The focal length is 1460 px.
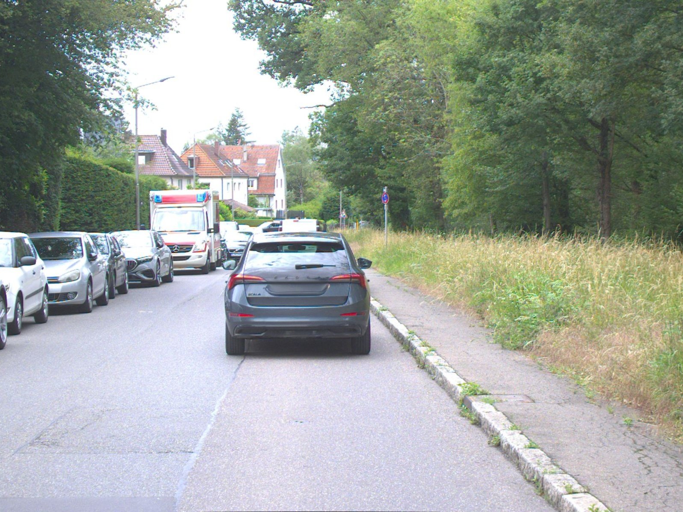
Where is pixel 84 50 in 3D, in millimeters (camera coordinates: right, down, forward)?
(-5504, -4389, 31262)

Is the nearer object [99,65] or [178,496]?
[178,496]

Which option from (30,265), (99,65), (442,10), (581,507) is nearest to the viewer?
(581,507)

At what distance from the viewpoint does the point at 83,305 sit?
25.8m

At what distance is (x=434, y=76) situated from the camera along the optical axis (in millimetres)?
56027

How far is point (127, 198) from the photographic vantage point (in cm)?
6310

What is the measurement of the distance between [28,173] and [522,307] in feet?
63.5

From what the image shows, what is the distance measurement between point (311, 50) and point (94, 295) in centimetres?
5302

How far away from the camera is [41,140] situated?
117 feet

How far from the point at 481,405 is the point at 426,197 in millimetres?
65674

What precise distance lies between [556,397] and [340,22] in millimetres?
53294

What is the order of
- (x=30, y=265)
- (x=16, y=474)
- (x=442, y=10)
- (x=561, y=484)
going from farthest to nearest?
(x=442, y=10) → (x=30, y=265) → (x=16, y=474) → (x=561, y=484)

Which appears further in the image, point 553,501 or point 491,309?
point 491,309

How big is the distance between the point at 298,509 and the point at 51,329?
1480 centimetres

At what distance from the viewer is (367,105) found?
6705cm

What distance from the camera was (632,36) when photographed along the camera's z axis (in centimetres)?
2254

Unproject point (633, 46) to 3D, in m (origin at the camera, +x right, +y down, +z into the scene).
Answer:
(4.45, -3.17, 22.36)

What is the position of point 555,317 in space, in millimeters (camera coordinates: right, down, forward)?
(2375, 682, 16332)

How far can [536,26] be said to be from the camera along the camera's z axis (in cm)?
3213

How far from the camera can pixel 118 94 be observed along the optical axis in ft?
123

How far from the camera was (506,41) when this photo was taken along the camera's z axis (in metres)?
33.6

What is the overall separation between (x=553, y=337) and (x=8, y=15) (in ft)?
47.6

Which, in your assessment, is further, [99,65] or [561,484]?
[99,65]
